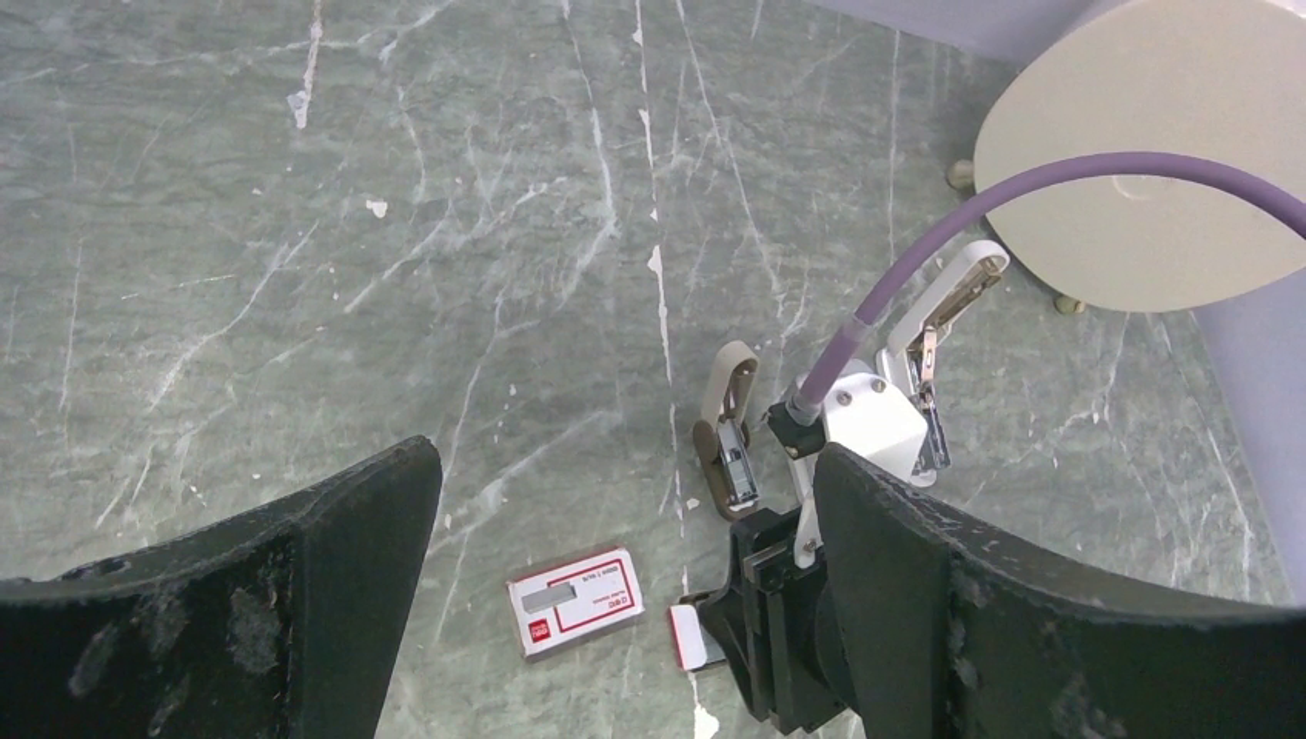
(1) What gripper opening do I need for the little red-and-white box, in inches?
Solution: 1.5 in.
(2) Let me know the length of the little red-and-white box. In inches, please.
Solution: 2.6 in.
